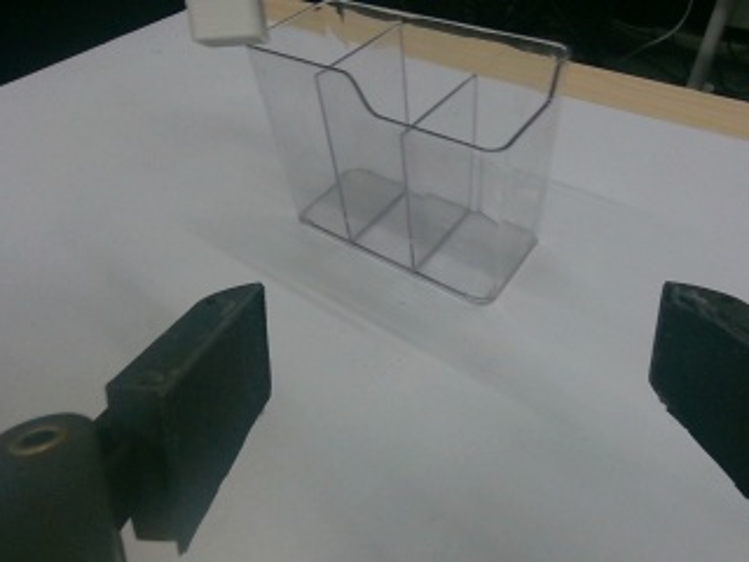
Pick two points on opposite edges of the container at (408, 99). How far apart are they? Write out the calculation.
Physical size ≈ 13.1 cm
Opposite edges: (272, 123), (547, 178)
Apparent size = √((547 − 272)² + (178 − 123)²) = 280 px
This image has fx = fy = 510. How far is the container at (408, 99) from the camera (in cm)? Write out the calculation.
Distance = focal length × physical size / apparent size = 510 × 13.1 / 280 = 23.9 cm
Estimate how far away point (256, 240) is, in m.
0.283
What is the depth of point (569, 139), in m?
0.331
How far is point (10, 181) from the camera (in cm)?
33.5
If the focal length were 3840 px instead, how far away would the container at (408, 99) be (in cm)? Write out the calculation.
Distance = focal length × physical size / apparent size = 3840 × 13.1 / 280 = 179.7 cm
